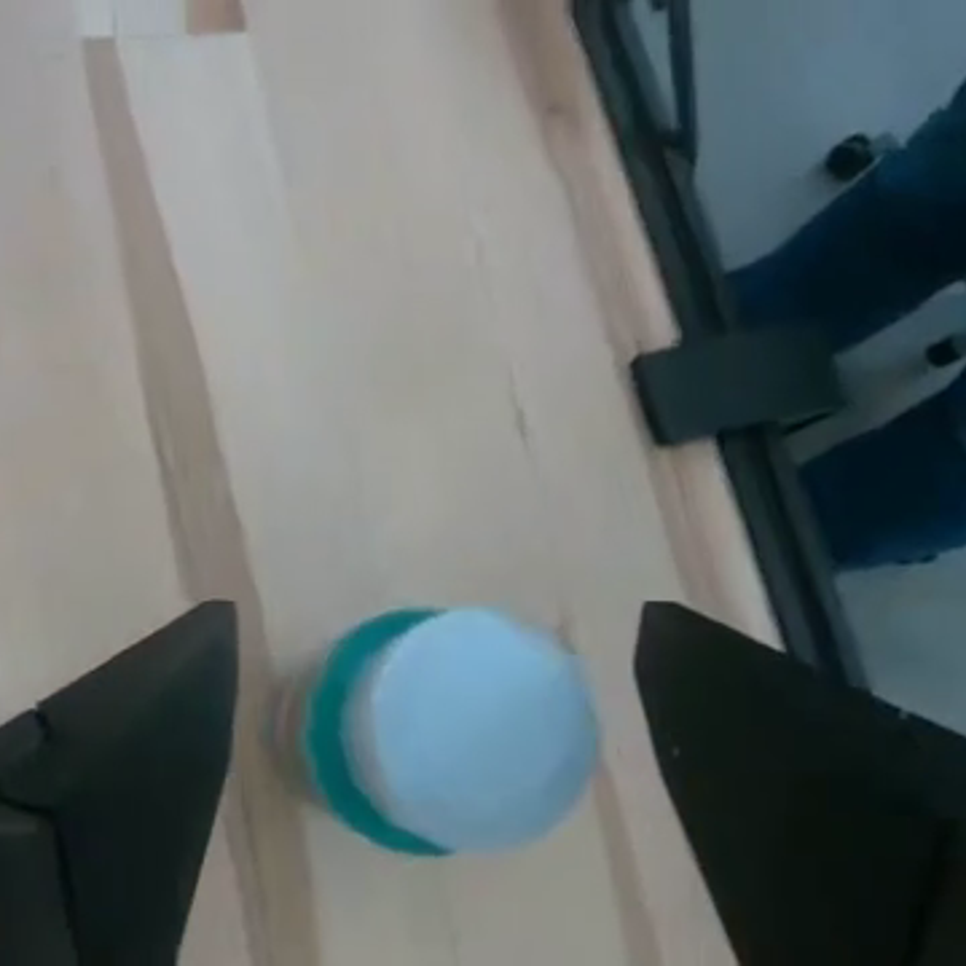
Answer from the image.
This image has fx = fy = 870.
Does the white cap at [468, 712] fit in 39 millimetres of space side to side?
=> Yes.
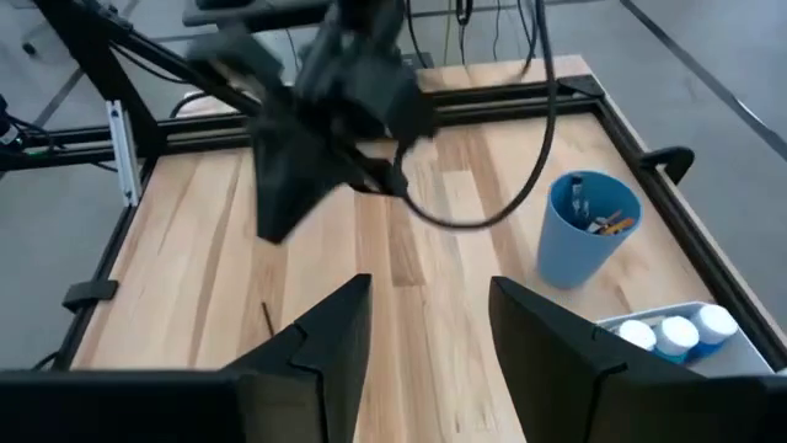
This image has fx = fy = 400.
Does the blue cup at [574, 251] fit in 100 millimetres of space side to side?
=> Yes.
